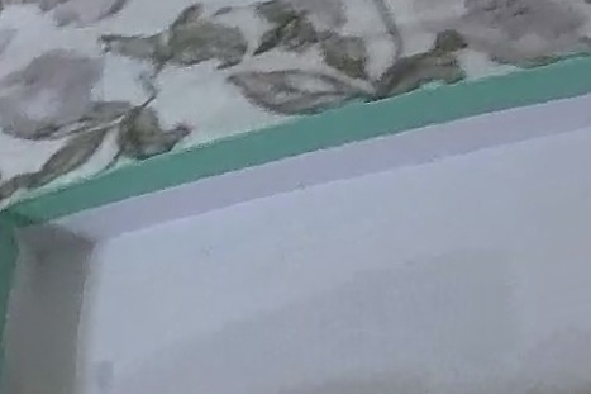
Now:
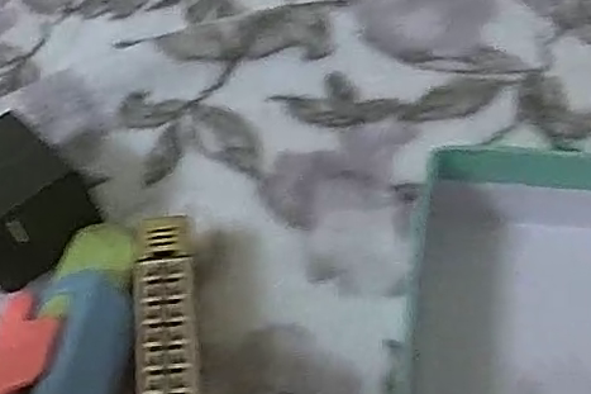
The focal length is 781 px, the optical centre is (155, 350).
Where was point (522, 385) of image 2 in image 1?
[102, 369]
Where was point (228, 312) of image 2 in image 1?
out of view
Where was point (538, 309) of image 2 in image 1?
[113, 305]
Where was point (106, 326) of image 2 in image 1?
out of view
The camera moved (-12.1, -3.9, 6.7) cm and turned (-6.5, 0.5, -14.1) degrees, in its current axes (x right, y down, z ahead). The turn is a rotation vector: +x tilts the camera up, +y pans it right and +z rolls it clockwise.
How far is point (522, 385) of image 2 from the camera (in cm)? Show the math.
Match in image 1: (102, 369)
Lens distortion: too large to triangulate
Depth by eye ~ 19.9 cm
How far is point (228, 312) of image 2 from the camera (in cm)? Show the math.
Match in image 1: out of view, so can't triangulate
Depth by eye ~ 23.6 cm
